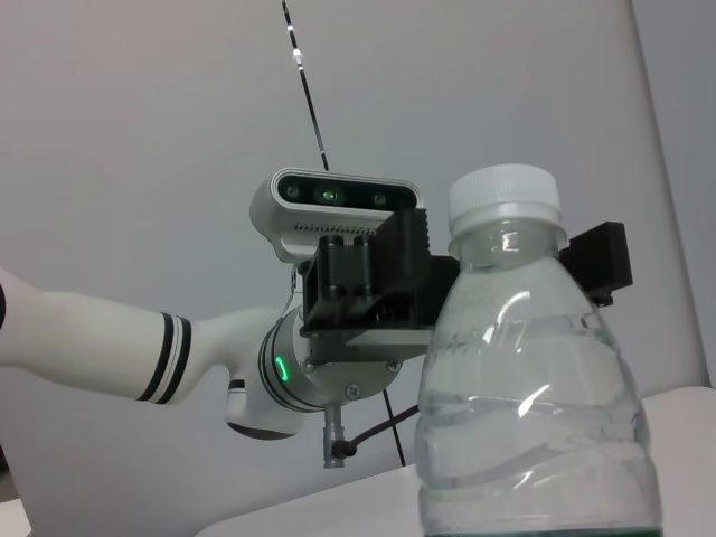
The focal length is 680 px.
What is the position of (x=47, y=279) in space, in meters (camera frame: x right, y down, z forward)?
(-0.323, 0.009, 0.695)

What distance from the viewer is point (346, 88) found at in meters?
0.72

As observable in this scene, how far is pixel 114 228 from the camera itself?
70.1 centimetres

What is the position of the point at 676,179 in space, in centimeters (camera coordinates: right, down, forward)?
(33.6, -9.8, 74.0)

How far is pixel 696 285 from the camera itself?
2.482ft

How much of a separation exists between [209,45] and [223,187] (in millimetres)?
144

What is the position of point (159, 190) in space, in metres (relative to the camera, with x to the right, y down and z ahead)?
(-0.214, -0.082, 0.705)

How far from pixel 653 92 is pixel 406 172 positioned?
0.921 feet

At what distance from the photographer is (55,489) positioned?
28.17 inches

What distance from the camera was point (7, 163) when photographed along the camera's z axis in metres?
0.68

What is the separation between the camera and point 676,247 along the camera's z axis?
30.34 inches

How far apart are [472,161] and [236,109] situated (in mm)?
259

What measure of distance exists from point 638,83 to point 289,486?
0.59 meters

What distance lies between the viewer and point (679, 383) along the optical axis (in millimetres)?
797

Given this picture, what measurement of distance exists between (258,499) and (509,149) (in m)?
0.48

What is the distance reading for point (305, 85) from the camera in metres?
0.72

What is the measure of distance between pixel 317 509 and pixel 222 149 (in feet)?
1.28

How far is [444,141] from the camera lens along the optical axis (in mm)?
738
